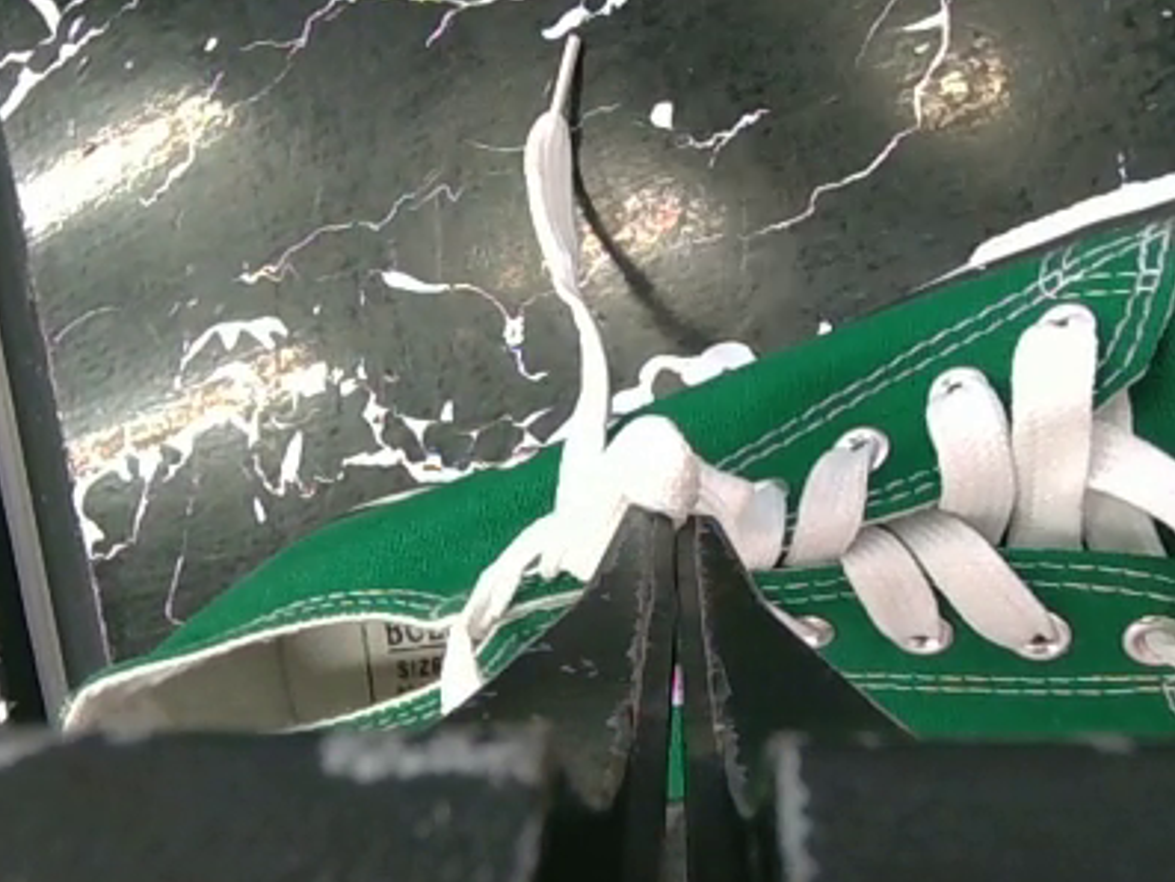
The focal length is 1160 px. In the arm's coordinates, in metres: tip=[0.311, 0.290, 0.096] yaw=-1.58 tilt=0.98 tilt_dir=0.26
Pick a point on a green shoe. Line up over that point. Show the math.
Green shoe: pixel (916, 392)
Spot straight below the gripper: (846, 509)
Offset right in the picture ~ 0.023 m
Offset up in the picture ~ 0.020 m
Picture right, in the arm's axes = (cos(yaw), sin(yaw)) = (cos(-1.58), sin(-1.58)) = (-0.009, -1.000)
Picture up, in the arm's axes = (-sin(yaw), cos(yaw)) = (1.000, -0.009)
Move = offset right * picture right + offset up * picture up = 0.023 * (-0.009, -1.000) + 0.020 * (1.000, -0.009) = (0.020, -0.023) m
Goal = tip + move = (0.311, 0.290) + (0.020, -0.023) = (0.331, 0.267) m
Length of the move = sqrt(0.020**2 + (-0.023)**2) = 0.030 m
Lined up to begin with (within 0.02 m)? 0.030 >= 0.02, so no
